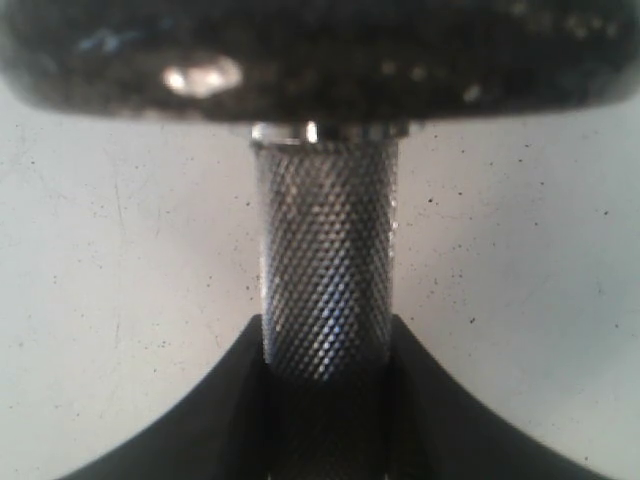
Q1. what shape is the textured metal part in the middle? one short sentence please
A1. it's a straight cylinder.

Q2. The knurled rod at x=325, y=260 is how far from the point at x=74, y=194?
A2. About 4.7 inches.

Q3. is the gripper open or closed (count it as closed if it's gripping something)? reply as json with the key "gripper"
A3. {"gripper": "closed"}

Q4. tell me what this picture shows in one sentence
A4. a close-up of a silver metal bar with a diamond-textured grip and a big shiny black end at the top, with dark gripper fingers at the bottom, against a pale, speckled surface.

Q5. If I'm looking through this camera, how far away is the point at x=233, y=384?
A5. 3.3 inches, roughly.

